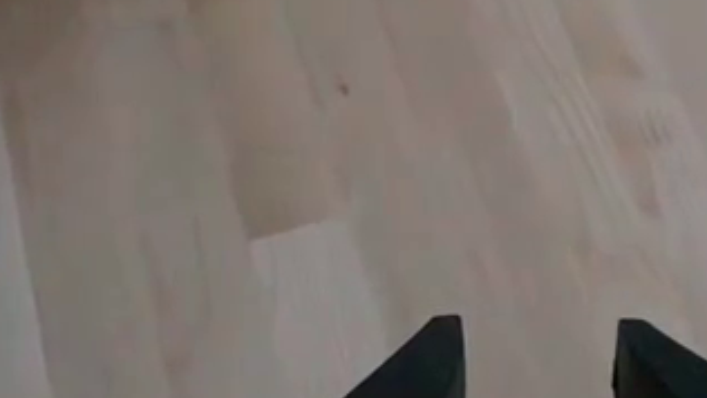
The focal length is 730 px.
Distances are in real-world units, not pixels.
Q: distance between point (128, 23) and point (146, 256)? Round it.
11 cm
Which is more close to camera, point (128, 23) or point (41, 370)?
point (41, 370)
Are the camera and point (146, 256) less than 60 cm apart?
yes
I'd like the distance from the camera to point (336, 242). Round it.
32 cm
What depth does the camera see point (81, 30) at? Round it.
36 cm
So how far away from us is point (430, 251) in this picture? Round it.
32 cm
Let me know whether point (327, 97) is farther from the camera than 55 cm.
no
